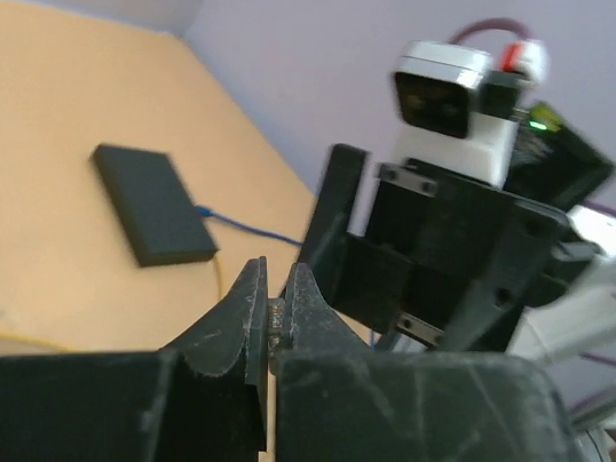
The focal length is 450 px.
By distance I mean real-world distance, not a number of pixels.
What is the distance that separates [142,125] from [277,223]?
0.806 feet

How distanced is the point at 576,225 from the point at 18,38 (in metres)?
0.665

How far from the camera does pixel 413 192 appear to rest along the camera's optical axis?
9.70 inches

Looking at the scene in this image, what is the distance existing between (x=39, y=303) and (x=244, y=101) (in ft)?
2.073

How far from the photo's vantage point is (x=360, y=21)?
77.4 cm

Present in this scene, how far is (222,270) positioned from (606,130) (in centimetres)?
60.0

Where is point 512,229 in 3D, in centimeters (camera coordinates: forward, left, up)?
(20.2, -9.2, 0.1)

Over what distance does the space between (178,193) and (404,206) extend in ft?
1.175

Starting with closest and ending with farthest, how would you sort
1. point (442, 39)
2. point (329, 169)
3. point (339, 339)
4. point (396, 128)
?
1. point (339, 339)
2. point (329, 169)
3. point (442, 39)
4. point (396, 128)

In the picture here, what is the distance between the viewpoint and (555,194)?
0.904 feet

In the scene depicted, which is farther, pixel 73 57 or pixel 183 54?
pixel 183 54

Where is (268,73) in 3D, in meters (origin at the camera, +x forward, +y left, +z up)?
(0.865, 0.078, 0.307)

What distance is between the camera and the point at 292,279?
0.401 feet

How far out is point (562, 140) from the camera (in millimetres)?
260

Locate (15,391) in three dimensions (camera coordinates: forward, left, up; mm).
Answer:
(32, 21, -12)

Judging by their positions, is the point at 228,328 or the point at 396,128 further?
the point at 396,128

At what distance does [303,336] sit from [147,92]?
27.42 inches

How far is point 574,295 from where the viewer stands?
482 mm

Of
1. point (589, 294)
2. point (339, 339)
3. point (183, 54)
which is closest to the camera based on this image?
point (339, 339)

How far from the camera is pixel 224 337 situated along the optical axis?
84mm

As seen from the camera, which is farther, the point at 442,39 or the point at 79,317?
the point at 442,39

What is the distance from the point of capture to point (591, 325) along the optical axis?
46.9cm

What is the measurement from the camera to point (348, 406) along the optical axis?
0.032 metres
